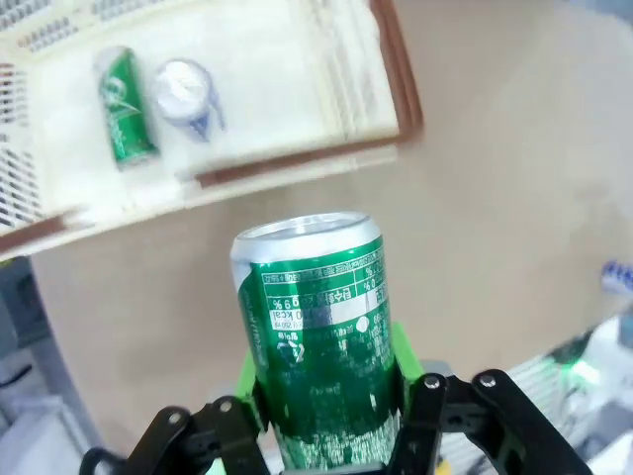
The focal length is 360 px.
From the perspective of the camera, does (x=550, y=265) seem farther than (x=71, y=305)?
Yes

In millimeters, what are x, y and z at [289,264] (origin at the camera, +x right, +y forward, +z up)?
(-7, 117, -6)

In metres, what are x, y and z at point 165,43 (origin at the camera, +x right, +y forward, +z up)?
(-0.172, 0.353, 0.239)

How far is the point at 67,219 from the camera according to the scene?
1.147ft

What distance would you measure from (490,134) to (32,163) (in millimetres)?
635

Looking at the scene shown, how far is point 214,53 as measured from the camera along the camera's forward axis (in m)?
0.368

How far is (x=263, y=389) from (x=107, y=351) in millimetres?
341

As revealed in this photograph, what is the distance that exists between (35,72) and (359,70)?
1.356 ft

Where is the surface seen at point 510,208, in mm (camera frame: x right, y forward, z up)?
(320, 513, 59)

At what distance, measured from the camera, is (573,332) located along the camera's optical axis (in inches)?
23.43

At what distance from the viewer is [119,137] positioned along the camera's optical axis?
1.070 feet

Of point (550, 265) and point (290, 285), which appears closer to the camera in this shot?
point (290, 285)

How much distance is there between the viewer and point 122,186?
0.362 meters

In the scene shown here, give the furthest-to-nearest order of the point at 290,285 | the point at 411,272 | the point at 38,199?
1. the point at 411,272
2. the point at 38,199
3. the point at 290,285

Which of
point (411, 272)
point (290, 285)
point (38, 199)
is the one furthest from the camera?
point (411, 272)

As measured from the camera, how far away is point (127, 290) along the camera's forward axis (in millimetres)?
378

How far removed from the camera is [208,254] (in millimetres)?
400

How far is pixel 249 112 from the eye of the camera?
0.389 m

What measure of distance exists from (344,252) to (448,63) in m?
0.484

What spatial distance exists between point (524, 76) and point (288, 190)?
0.470 metres

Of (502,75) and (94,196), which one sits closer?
(94,196)

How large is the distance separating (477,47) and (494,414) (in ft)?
1.865

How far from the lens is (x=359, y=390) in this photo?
12.3cm
